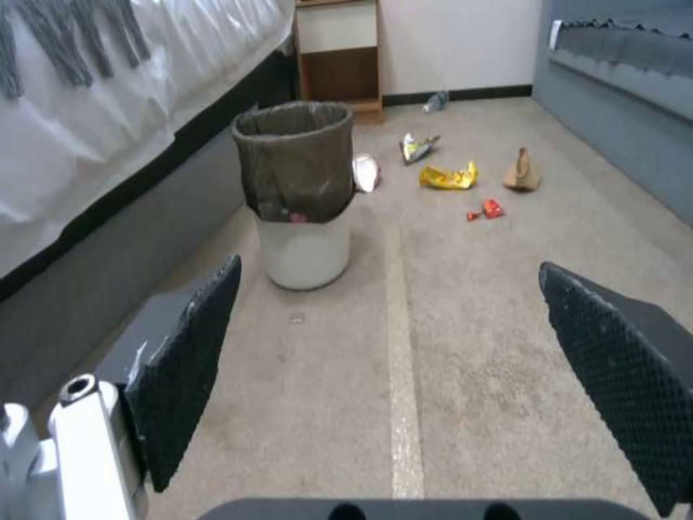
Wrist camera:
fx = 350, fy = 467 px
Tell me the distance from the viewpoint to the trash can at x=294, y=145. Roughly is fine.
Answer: About 25 inches.
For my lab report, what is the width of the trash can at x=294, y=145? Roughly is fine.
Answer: About 9 inches.
